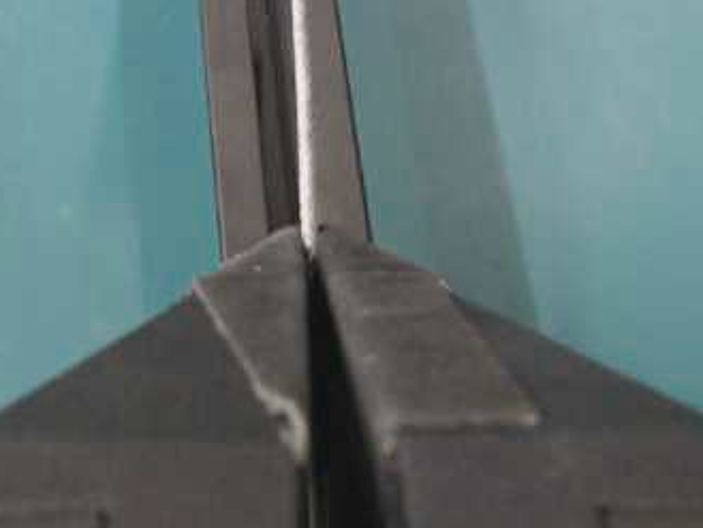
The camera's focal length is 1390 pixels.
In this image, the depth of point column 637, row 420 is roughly 8.9 cm.
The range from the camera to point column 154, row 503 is 7.6 cm.
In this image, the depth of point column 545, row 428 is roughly 8.7 cm.
